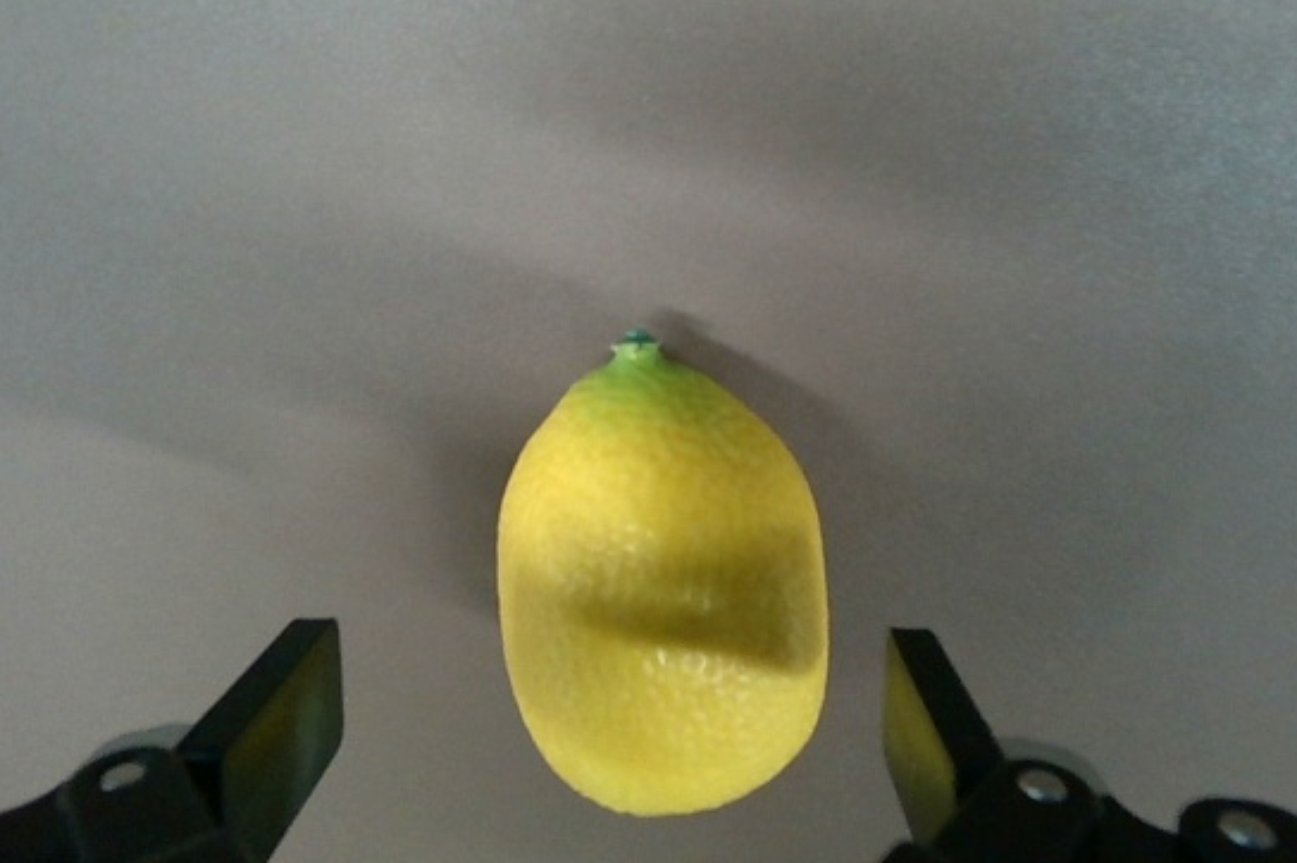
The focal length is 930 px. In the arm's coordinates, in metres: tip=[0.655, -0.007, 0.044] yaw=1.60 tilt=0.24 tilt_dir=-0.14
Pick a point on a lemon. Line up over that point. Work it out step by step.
Lemon: pixel (656, 544)
Spot straight below the gripper: (614, 671)
Gap right in the image ≈ 0.009 m
Gap up in the image ≈ 0.027 m
Image right, in the arm's axes = (cos(yaw), sin(yaw)) = (cos(1.60), sin(1.60)) = (-0.029, 1.000)
Image up, in the arm's axes = (-sin(yaw), cos(yaw)) = (-1.000, -0.029)
Move = gap right × image right + gap up × image up = 0.009 × (-0.029, 1.000) + 0.027 × (-1.000, -0.029) = (-0.027, 0.008) m
Goal = tip + move = (0.655, -0.007) + (-0.027, 0.008) = (0.628, 0.001) m
Length of the move = √((-0.027)² + 0.008²) = 0.028 m
Already lined up (within 0.02 m)? 0.028 ≥ 0.02, so no
